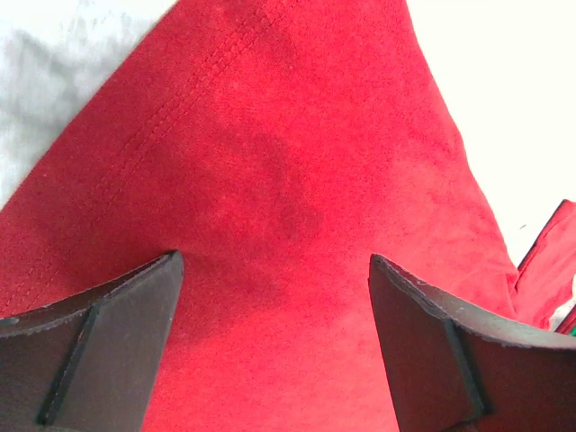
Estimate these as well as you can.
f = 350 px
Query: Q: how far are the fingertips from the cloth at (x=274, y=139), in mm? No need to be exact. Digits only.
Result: 50
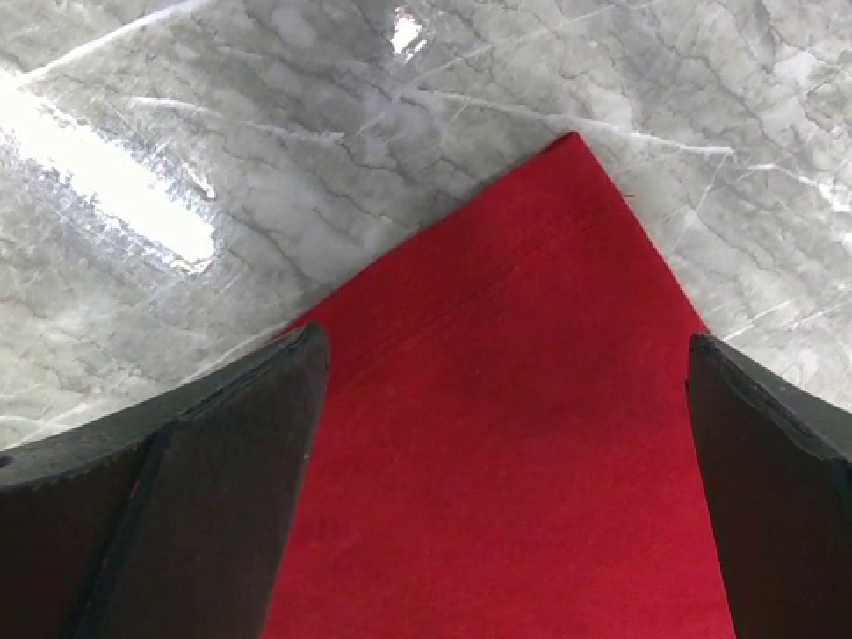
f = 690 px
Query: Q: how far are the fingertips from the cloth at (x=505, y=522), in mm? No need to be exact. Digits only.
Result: 94
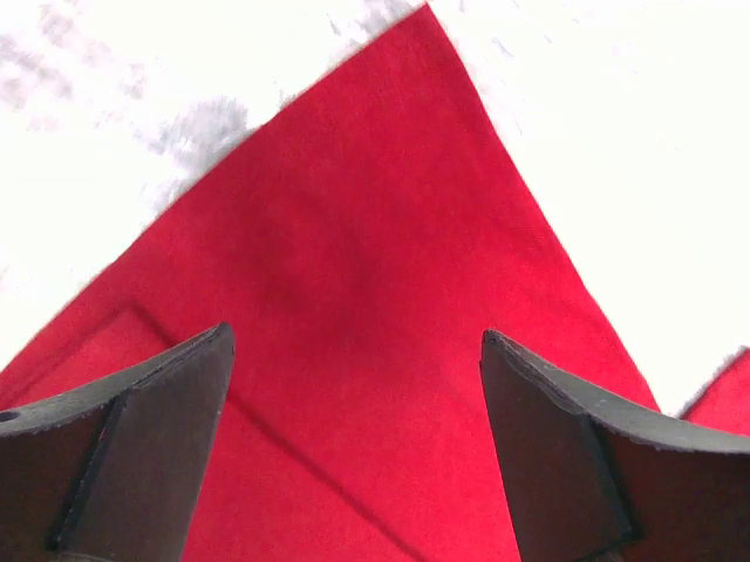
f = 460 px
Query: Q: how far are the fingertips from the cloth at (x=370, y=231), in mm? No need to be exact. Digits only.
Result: 109
